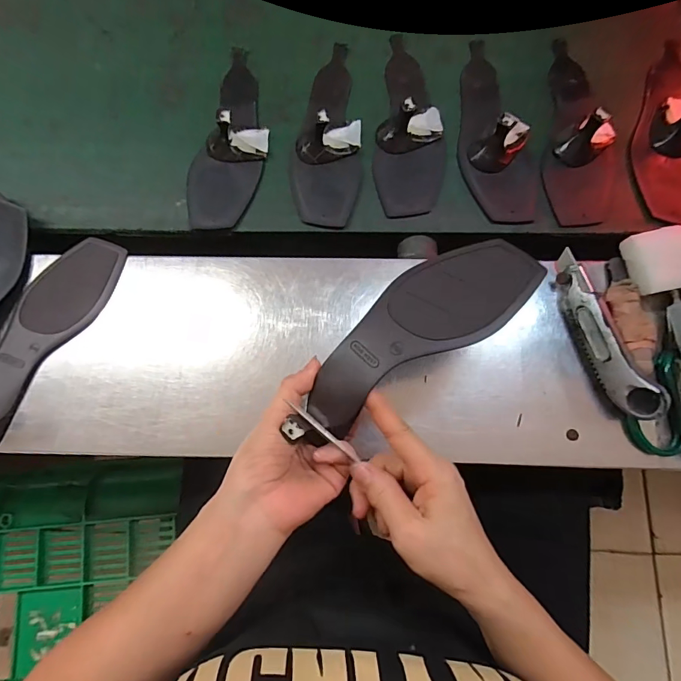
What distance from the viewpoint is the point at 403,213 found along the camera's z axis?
18.01 inches

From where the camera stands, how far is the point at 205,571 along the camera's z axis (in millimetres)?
273

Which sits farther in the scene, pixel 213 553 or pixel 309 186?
pixel 309 186

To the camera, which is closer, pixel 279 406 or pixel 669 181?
pixel 279 406

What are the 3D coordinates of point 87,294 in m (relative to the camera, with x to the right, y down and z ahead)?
(-0.252, -0.046, 0.419)

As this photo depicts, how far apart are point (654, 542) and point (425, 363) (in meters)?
1.178

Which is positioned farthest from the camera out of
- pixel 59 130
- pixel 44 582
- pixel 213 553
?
pixel 44 582

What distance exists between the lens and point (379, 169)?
468mm

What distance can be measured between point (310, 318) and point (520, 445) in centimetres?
22.8

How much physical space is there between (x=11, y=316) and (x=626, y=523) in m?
1.476

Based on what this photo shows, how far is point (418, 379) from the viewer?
399mm

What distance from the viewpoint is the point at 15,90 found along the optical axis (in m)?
0.509

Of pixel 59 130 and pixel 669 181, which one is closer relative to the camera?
pixel 669 181

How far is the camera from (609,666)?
3.977 ft

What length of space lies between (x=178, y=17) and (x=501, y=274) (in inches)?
21.01

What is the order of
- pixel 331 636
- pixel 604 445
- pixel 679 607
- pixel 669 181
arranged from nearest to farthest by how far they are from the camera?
pixel 331 636, pixel 604 445, pixel 669 181, pixel 679 607

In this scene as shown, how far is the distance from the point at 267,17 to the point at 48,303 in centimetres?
42.4

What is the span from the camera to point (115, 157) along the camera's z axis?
48.8 centimetres

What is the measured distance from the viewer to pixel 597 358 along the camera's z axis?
379 mm

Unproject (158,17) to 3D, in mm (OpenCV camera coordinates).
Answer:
(-231, -410, 535)

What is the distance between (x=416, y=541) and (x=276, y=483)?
0.329 ft

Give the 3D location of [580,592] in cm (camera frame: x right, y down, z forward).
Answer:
(25.7, 27.0, 45.1)

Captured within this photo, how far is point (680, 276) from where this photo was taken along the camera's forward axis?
37.2cm
